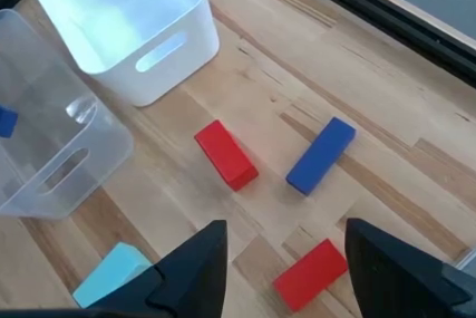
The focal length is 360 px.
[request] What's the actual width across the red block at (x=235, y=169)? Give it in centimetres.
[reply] 2.7 cm.
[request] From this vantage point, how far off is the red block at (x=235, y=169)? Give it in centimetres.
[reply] 32.5 cm.
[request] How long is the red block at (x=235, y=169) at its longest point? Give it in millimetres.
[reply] 65 mm.
